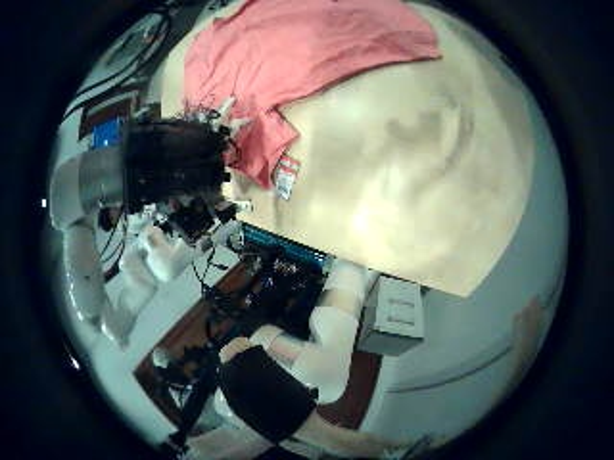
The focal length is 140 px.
### The spot at (378,127) or the spot at (221,276), which one's closer?
The spot at (378,127).

### How far away from the viewer does the spot at (219,140) sit? (Unit: millimeters) No need to be exact.
169 millimeters.

### What distance is the spot at (409,227) from the camera at? (Unit: millimeters) No need to be exact.
226 millimeters.

### Give me the range from the camera to the spot at (367,215). (Unit: millimeters) No need to be exact.
254 millimeters.

### The spot at (330,192) or the spot at (179,296), which one's closer?
The spot at (330,192).

### Q: distance between the spot at (330,192) and the spot at (219,140)? (Unit: millimeters) No need to be exact.
204 millimeters.

